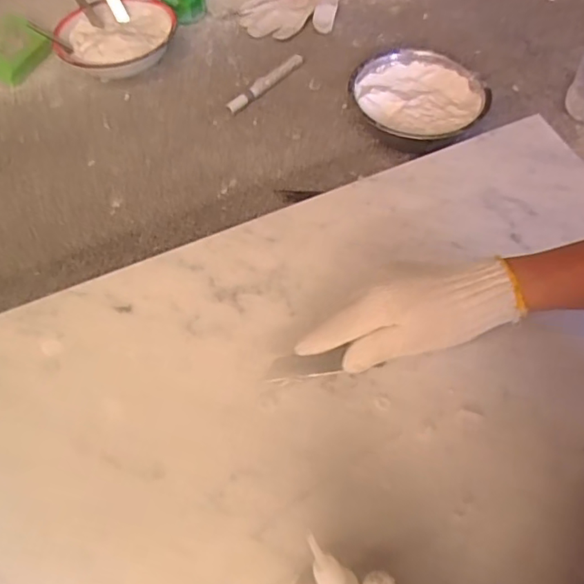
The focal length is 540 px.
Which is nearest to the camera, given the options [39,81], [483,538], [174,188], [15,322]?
[483,538]

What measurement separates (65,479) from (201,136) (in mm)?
435

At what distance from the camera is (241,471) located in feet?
1.355

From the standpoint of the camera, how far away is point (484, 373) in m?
0.441

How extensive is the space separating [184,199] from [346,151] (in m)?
0.205

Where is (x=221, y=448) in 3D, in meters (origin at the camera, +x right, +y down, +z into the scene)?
(-0.054, 0.120, 0.420)

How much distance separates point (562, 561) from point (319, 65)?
2.131 ft

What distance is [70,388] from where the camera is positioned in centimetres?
43.7

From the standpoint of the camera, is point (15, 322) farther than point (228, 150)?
No

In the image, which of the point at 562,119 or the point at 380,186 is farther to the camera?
the point at 562,119

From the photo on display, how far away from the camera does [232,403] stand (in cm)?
43.5

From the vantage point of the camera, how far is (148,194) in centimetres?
62.9

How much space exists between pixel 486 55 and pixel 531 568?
2.089 ft

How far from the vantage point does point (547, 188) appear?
0.533m

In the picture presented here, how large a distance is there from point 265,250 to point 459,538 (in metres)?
0.284

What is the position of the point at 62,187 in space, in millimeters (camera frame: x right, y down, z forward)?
(-271, -124, 640)

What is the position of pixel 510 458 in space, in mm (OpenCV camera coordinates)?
(166, 126, 411)

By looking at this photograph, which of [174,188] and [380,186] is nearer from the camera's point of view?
[380,186]

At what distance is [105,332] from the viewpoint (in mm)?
464

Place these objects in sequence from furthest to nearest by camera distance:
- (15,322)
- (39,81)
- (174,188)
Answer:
1. (39,81)
2. (174,188)
3. (15,322)

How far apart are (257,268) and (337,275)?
75mm

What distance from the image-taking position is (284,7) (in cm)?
82.9

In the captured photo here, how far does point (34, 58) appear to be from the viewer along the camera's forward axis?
76.0 cm
